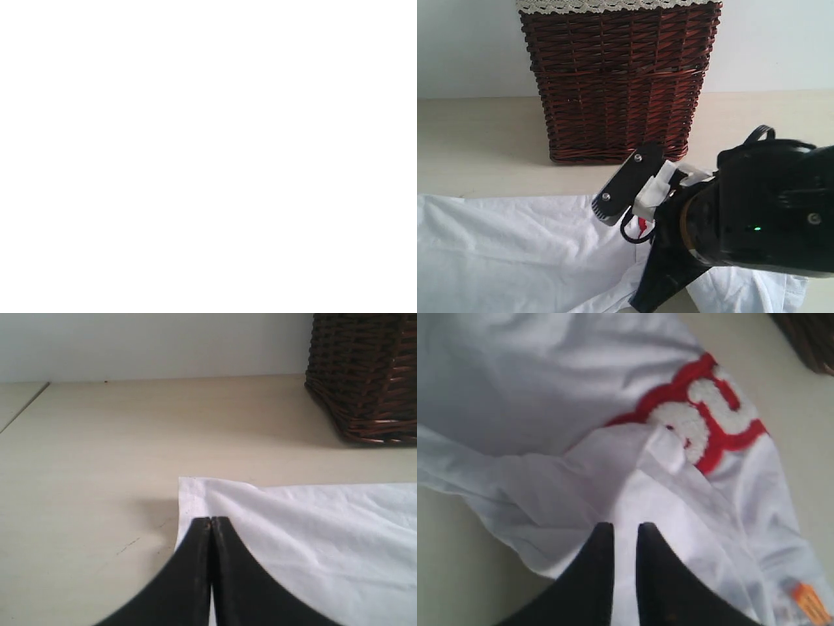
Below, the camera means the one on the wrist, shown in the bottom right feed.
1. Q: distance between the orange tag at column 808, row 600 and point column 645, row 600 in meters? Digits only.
0.205
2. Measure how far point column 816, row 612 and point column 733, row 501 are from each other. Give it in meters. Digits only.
0.114
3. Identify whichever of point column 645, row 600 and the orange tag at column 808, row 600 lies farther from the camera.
orange tag at column 808, row 600
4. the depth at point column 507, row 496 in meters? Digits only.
0.179
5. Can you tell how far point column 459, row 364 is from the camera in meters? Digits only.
0.200
